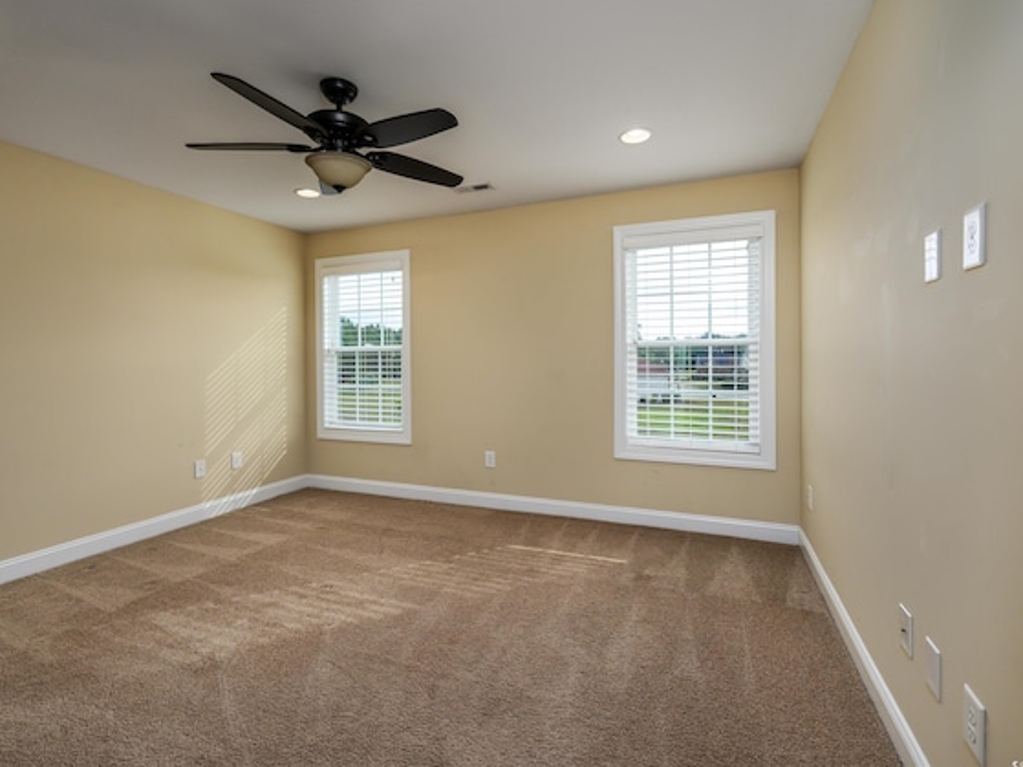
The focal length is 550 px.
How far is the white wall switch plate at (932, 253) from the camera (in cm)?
142.7
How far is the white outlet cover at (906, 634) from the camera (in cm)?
164.7
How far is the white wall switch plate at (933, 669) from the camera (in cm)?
144.1
